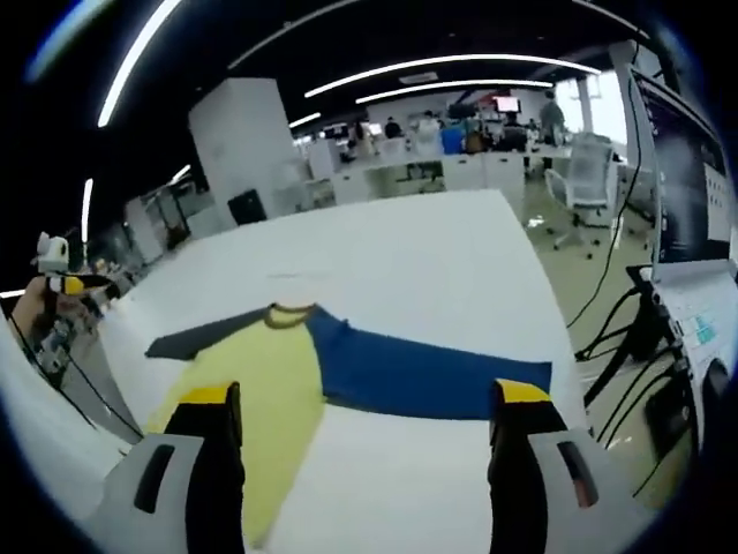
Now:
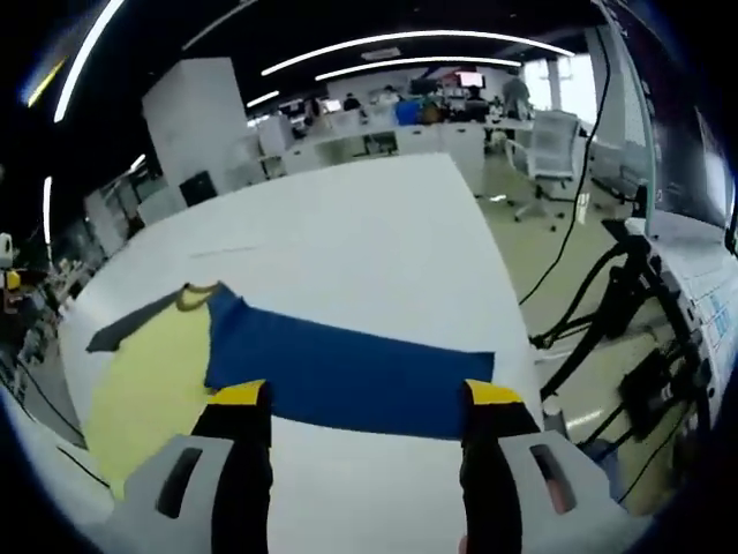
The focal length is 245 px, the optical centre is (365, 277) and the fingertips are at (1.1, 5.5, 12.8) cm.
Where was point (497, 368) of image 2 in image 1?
[552, 372]
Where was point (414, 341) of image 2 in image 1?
[487, 354]
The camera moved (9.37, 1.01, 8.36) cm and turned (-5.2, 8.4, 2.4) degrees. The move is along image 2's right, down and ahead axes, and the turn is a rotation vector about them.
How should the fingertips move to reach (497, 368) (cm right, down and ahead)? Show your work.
Same point in image 1: (552, 372)
Lens distortion: too large to triangulate
Estimated depth ≈ 19.5 cm
Right of the camera ≈ 12.4 cm
Down from the camera ≈ 8.5 cm
From the fingertips = (right, down, depth) - fingertips = (12.4, 8.5, 19.5) - (1.1, 5.5, 12.8) = (11.3, 3.0, 6.7) cm
Is that point where the fingertips would close? no
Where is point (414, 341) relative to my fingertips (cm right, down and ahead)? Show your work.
Same point in image 1: (487, 354)
Lens distortion: too large to triangulate
Estimated depth ≈ 24.3 cm
Right of the camera ≈ 5.1 cm
Down from the camera ≈ 6.5 cm
From the fingertips = (right, down, depth) - fingertips = (5.1, 6.5, 24.3) - (1.1, 5.5, 12.8) = (4.0, 1.0, 11.5) cm
Is that point where the fingertips would close? no
